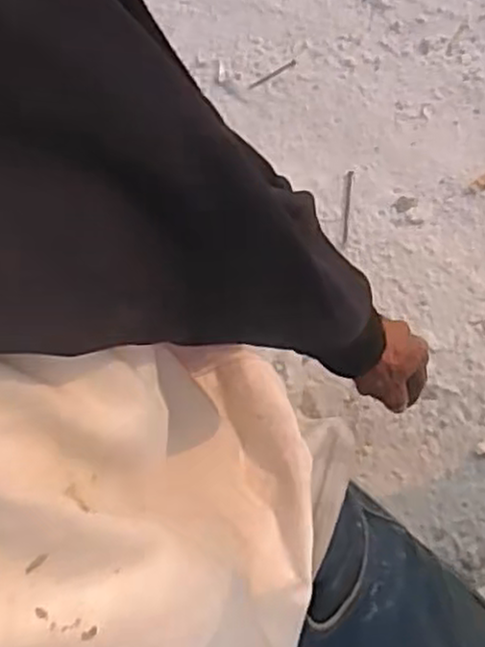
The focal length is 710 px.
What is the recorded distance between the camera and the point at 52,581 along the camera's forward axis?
0.196m

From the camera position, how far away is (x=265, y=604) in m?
0.386

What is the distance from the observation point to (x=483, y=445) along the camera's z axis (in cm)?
79.7

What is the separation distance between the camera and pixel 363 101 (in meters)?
0.962

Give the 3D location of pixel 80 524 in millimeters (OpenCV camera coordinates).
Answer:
(-38, 47, 192)

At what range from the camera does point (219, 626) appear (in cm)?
26.9

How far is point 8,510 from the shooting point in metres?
0.172

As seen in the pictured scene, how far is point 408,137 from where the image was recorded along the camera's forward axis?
926 mm

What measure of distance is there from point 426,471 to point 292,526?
42.3 cm

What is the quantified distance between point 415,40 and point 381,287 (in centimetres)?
38.8

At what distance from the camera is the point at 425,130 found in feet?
3.031

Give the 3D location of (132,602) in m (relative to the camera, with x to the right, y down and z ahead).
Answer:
(-0.028, 0.075, 0.220)

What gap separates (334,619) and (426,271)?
0.460 metres

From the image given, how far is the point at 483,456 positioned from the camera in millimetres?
794

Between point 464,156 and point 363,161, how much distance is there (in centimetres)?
13.6

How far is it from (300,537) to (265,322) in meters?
0.182

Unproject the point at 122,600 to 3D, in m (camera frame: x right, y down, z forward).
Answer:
(-0.030, 0.073, 0.217)
